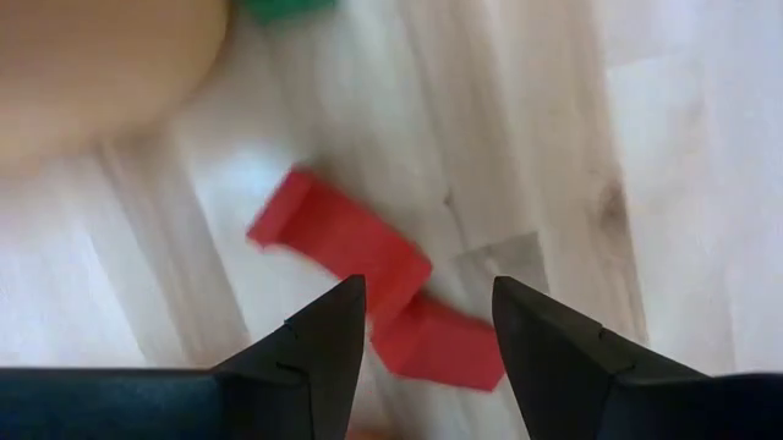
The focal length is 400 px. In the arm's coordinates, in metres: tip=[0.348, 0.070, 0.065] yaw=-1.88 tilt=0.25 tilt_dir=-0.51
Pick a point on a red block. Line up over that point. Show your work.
Red block: pixel (367, 263)
Spot straight below the gripper: (414, 260)
Error right in the picture ~ -0.019 m
Error up in the picture ~ -0.001 m
Picture right, in the arm's axes = (cos(yaw), sin(yaw)) = (cos(-1.88), sin(-1.88)) = (-0.304, -0.953)
Picture up, in the arm's axes = (-sin(yaw), cos(yaw)) = (0.953, -0.304)
Move = error right * picture right + error up * picture up = -0.019 * (-0.304, -0.953) + (-0.001) * (0.953, -0.304) = (0.005, 0.018) m
New position = tip + move = (0.348, 0.070) + (0.005, 0.018) = (0.353, 0.088) m
Distance to move = sqrt(0.005**2 + 0.018**2) = 0.019 m
Lined up before moving (within 0.02 m)? 0.019 < 0.02, so yes
